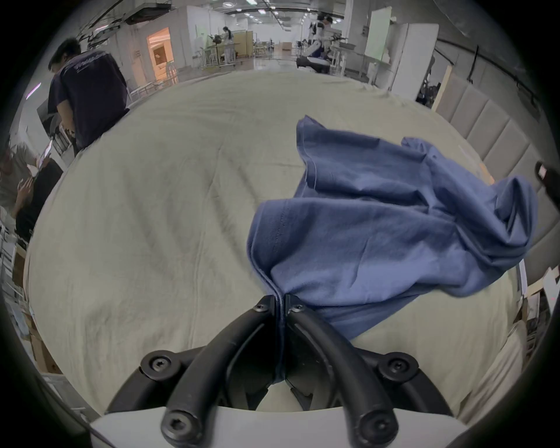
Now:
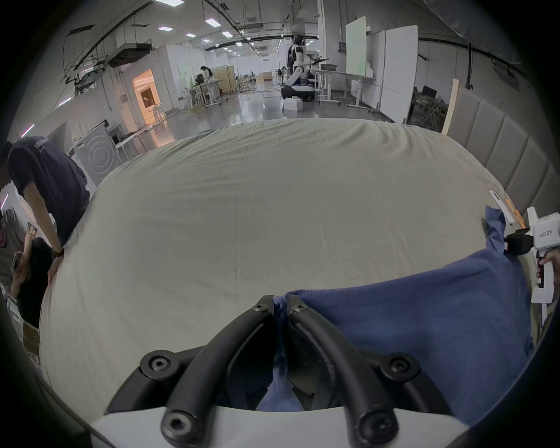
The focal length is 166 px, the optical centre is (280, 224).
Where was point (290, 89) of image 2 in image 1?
[305, 60]
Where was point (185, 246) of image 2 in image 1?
[212, 104]
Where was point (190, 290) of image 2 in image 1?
[212, 114]
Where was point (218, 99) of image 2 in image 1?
[233, 61]
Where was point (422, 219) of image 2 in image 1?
[372, 115]
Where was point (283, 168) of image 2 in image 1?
[281, 85]
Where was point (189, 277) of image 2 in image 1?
[213, 111]
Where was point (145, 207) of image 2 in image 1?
[179, 100]
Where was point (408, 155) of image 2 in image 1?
[381, 99]
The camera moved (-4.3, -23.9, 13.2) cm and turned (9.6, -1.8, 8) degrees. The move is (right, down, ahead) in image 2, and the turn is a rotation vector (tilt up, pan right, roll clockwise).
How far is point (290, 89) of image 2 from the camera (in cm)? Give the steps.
Same point in image 1: (305, 60)
Lens distortion: too large to triangulate
Depth by eye: about 260.5 cm
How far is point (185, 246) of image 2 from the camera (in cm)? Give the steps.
Same point in image 1: (212, 104)
Lens distortion: too large to triangulate
Depth by eye: about 22.2 cm
